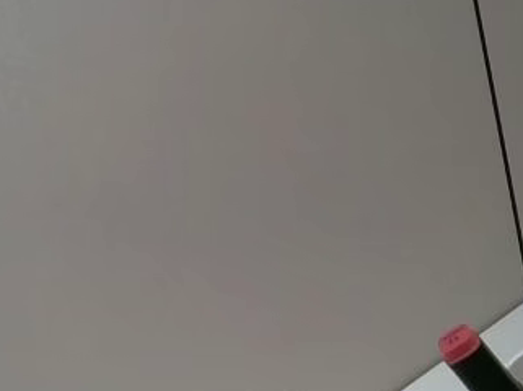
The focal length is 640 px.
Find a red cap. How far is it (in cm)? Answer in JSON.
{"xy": [460, 342], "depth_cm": 20.3}
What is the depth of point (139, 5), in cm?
31.8
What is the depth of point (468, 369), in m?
0.203
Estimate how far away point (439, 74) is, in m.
0.423
